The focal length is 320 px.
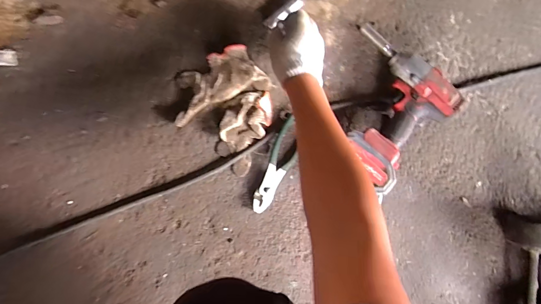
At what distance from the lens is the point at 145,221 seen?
1.873 feet

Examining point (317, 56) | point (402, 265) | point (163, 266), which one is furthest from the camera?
point (402, 265)

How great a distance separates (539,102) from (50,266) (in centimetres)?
102.7

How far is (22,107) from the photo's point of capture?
538mm

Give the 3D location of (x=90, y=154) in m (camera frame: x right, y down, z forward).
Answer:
(-0.309, 0.005, 0.556)

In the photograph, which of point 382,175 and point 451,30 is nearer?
point 382,175

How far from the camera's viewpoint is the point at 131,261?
0.567 m

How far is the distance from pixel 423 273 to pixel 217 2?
0.660 meters

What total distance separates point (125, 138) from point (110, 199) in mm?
111

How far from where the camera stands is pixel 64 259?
21.53 inches

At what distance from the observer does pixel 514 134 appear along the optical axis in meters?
0.691

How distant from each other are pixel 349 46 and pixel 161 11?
1.175 feet

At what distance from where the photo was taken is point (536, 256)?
0.620m

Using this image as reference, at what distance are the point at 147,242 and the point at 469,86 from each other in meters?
0.709

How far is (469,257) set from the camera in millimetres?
651

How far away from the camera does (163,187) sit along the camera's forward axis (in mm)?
576

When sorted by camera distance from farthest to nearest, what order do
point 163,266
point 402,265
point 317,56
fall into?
point 402,265 > point 163,266 > point 317,56

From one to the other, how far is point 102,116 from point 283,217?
36.9 cm

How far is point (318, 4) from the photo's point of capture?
0.627 m

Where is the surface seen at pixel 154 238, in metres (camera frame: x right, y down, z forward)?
(-0.206, 0.153, 0.573)

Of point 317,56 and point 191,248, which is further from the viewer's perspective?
point 191,248

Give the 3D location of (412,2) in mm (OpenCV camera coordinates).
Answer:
(290, -306, 660)

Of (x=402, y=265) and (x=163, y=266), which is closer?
(x=163, y=266)
